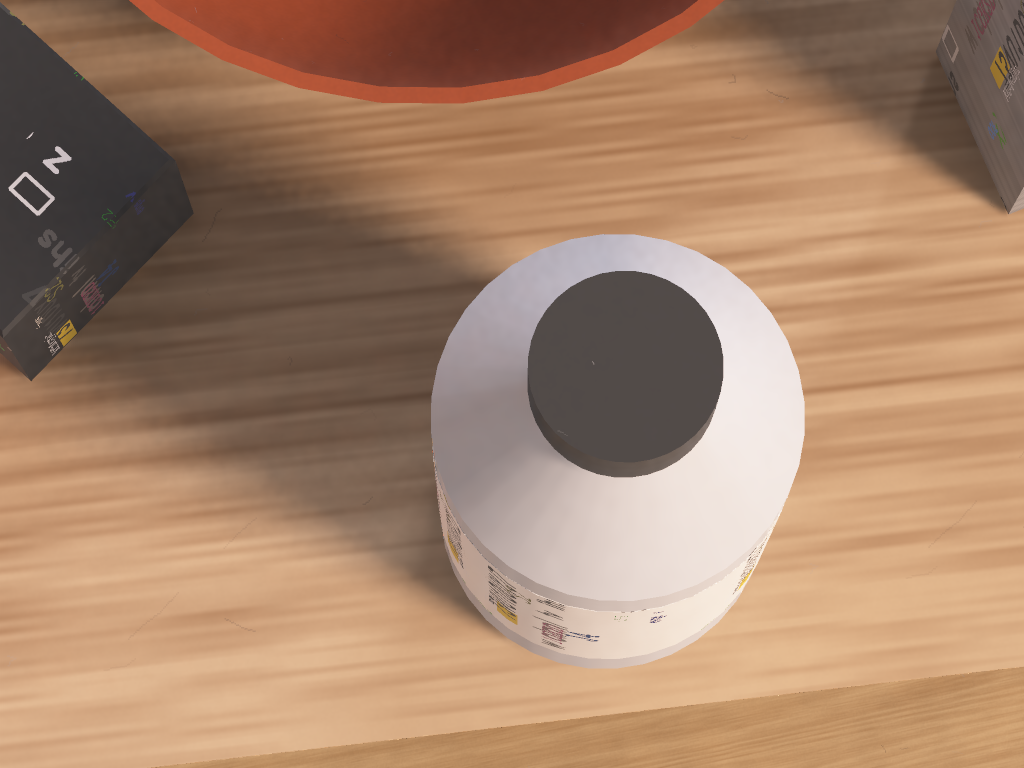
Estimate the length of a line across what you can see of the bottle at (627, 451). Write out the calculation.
Real span ≈ 6.0 cm
Edges: (433, 451), (801, 451)
Apparent span = 801 - 433 = 368 px
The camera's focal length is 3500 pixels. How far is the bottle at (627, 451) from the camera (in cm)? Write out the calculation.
Depth = focal length · real span / apparent span = 3500 · 6.0 / 368 = 57.1 cm
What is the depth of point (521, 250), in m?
0.668
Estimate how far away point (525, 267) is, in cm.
57.4
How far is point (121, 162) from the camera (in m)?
0.631
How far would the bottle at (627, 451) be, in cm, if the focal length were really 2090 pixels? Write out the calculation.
Depth = focal length · real span / apparent span = 2090 · 6.0 / 368 = 34.1 cm
